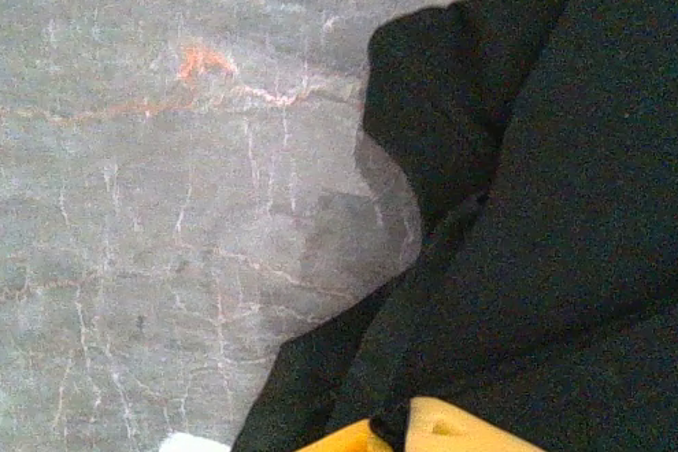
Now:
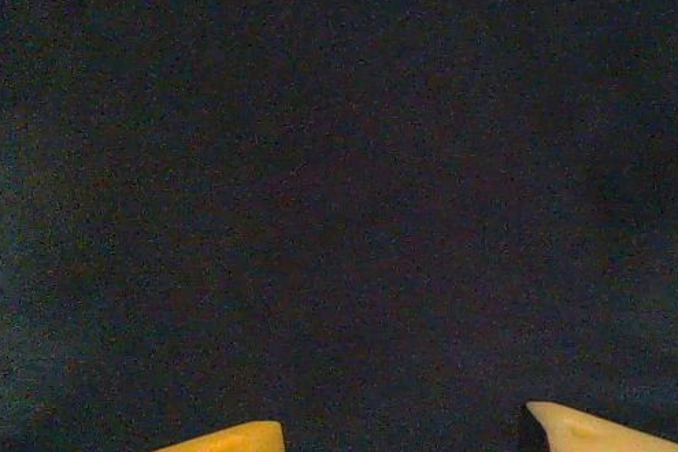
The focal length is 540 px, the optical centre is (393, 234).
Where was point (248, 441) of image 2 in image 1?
on the gripper
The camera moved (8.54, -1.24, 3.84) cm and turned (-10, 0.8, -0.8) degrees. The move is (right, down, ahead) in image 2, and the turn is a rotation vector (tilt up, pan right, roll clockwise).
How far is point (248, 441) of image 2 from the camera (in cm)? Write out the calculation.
Match in image 1: it moves with the camera, so can't triangulate
Depth ≈ 7.9 cm
